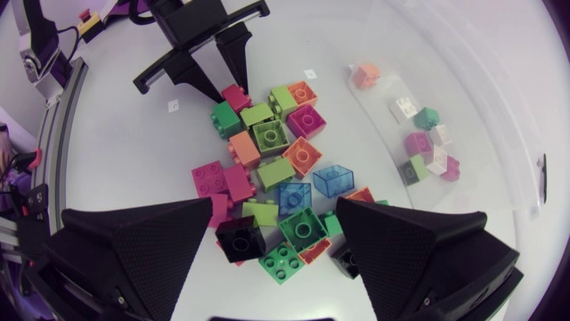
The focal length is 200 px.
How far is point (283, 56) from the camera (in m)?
0.293
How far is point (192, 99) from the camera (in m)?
0.248
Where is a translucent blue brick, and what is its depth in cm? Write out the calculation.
Position in the image: (294, 192)
Edge pixels: (278, 198), (311, 198)
Size in the image = 311 - 278 = 33 px
Real size ≈ 3.2 cm
Depth = focal length × real size / size in the image = 200 × 3.2 / 33 = 19.4 cm
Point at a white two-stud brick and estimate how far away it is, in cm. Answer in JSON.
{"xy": [403, 108], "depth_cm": 18.8}
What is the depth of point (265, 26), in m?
0.325
